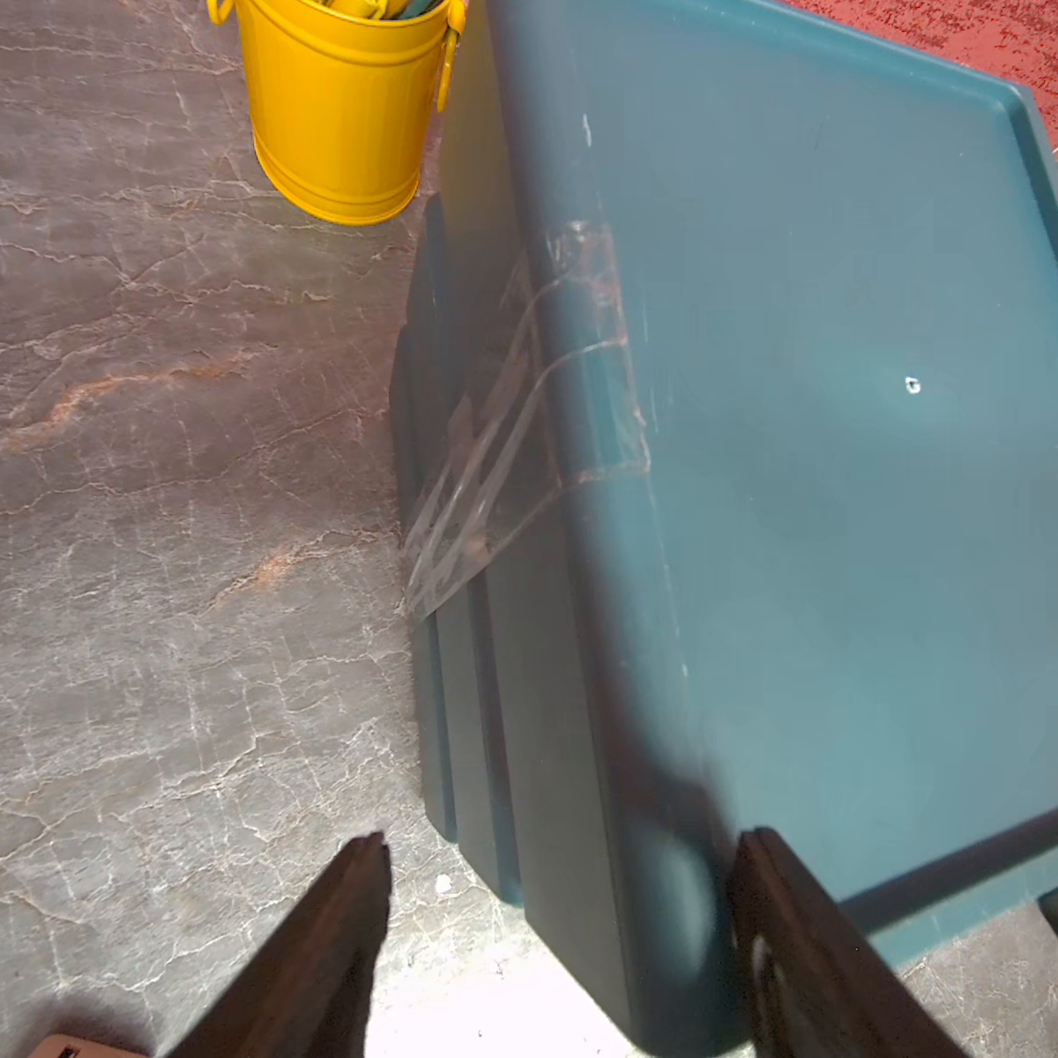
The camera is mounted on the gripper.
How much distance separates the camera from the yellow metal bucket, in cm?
27.4
